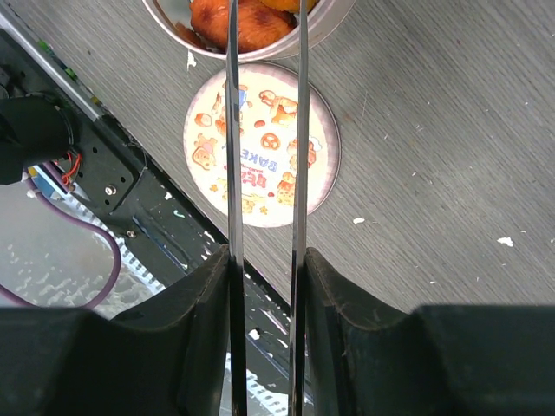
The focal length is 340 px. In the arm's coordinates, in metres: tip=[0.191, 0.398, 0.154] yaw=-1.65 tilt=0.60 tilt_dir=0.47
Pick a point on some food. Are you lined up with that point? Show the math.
Food: pixel (263, 25)
Where the gripper would land if lowered vertically: (326, 177)
Gap right in the image ≈ -0.041 m
Gap up in the image ≈ 0.103 m
Image right, in the arm's axes = (cos(yaw), sin(yaw)) = (cos(-1.65), sin(-1.65)) = (-0.079, -0.997)
Image up, in the arm's axes = (-sin(yaw), cos(yaw)) = (0.997, -0.079)
Move = gap right × image right + gap up × image up = -0.041 × (-0.079, -0.997) + 0.103 × (0.997, -0.079) = (0.106, 0.033) m
Target = tip + move = (0.191, 0.398) + (0.106, 0.033) = (0.297, 0.431) m
Length of the move = √(0.106² + 0.033²) = 0.111 m
Lined up (within 0.02 m)? 0.111 ≥ 0.02, so no
